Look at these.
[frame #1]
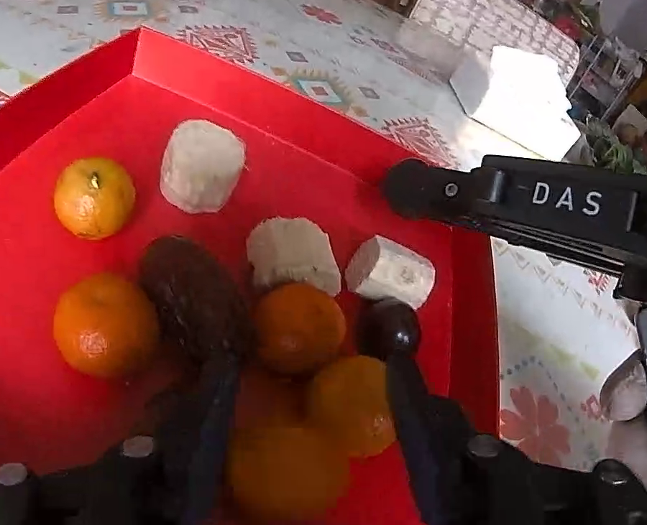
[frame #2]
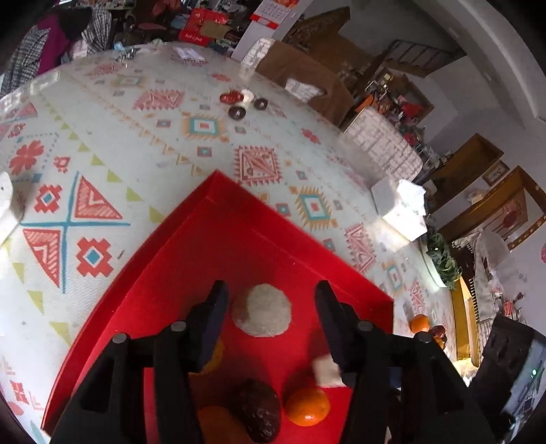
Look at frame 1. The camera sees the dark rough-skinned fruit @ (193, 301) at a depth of 14 cm.
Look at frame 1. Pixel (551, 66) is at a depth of 43 cm.
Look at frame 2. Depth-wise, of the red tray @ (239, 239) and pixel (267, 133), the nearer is the red tray @ (239, 239).
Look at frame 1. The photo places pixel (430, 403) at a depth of 9 cm.
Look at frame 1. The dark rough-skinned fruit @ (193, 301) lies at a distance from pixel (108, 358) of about 3 cm.
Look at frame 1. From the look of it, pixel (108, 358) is 12 cm from the camera.
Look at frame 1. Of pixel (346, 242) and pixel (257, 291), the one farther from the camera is pixel (346, 242).
